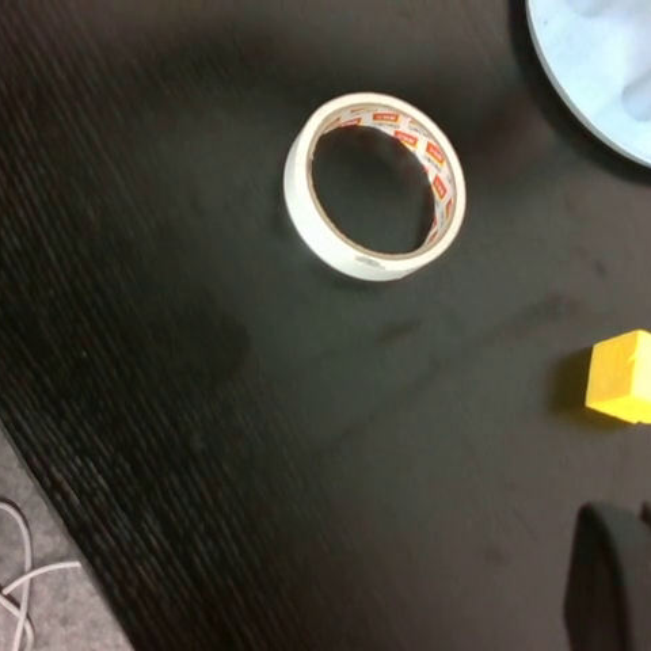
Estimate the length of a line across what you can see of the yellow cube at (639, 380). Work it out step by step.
True size ≈ 5.2 cm
Endpoints: (634, 424), (645, 331)
Size in pixels = √((645 − 634)² + (424 − 331)²) = 94 px
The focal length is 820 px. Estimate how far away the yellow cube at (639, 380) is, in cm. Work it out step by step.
Depth = focal length × true size / size in pixels = 820 × 5.2 / 94 = 45.4 cm
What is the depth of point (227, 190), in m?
0.390
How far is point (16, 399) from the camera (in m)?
0.336
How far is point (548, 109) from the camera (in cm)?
47.5
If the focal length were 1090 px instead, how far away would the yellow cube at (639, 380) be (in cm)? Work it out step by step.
Depth = focal length × true size / size in pixels = 1090 × 5.2 / 94 = 60.3 cm
